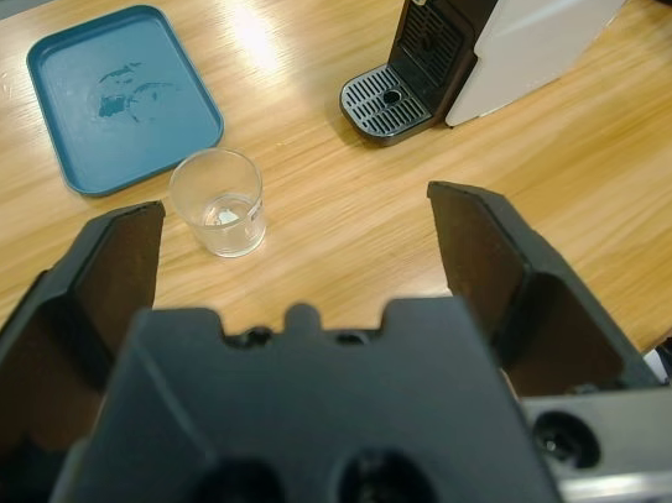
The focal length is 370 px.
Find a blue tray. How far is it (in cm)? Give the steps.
Position in the image: (129, 108)
Edge pixels: (48, 126), (195, 71)
Apparent size = √((195 − 48)² + (126 − 71)²) = 157 px
Physical size ≈ 17.1 cm
Depth = focal length × physical size ÷ apparent size = 370 × 17.1 ÷ 157 = 40.3 cm
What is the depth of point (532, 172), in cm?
38.5
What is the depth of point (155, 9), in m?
0.456
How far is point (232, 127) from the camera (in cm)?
40.7
